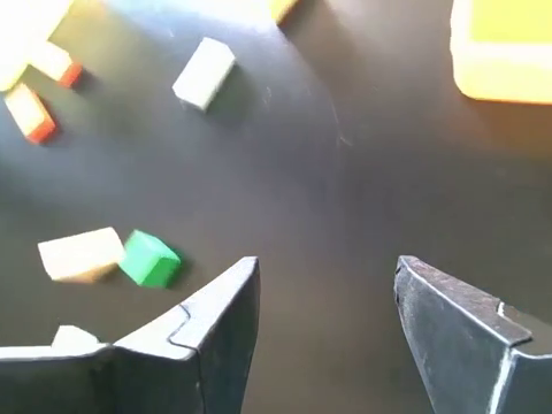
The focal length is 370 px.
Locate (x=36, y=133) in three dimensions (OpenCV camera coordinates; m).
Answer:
(-0.263, -0.080, 0.421)

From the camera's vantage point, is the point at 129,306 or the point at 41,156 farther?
the point at 41,156

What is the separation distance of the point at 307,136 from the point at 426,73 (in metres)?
0.113

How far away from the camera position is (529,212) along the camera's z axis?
0.821 feet

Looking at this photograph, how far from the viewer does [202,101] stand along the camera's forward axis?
1.192 ft

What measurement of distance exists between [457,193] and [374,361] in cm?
13.6

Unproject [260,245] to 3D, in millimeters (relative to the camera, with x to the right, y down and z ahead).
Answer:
(-12, 32, 308)

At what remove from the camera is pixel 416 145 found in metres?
0.290

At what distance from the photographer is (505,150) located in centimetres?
26.7

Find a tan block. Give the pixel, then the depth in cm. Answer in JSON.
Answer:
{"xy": [81, 253], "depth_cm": 34.3}

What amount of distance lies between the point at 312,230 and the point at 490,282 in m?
0.132

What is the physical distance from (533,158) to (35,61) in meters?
0.526

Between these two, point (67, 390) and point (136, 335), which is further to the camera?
point (136, 335)

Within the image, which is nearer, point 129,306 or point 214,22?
point 129,306

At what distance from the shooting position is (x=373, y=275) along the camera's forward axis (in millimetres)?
272

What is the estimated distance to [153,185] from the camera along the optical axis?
361 millimetres

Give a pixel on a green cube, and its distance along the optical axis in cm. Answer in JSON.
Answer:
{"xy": [148, 259], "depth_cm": 30.4}

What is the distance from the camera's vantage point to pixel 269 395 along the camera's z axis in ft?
0.888

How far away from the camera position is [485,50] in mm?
231
